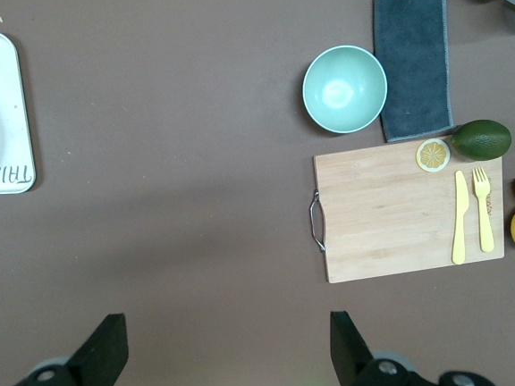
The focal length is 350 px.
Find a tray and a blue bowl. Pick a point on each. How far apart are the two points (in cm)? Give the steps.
Tray: at (4, 170), depth ~ 59.4 cm
Blue bowl: at (344, 88), depth ~ 58.0 cm
Gap across the image ~ 60.0 cm
Depth gap = 59.4 - 58.0 = 1.4 cm
Distance = sqrt(gap across the image**2 + depth gap**2) = sqrt(60.0**2 + 1.4**2) = 60.0 cm
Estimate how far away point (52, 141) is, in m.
0.592
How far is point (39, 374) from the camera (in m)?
0.102
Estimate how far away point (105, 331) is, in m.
0.130
